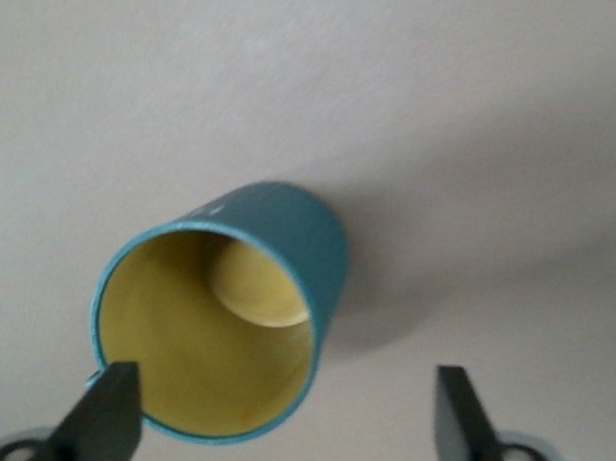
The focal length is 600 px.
<question>Along the approach vector, what's the offset from the TCP to the cup near (221, 329)? In inches, please.</question>
<answer>4.1</answer>
<question>Does the cup near (221, 329) appear on the left or right relative to the tool tip?</question>
<answer>left</answer>
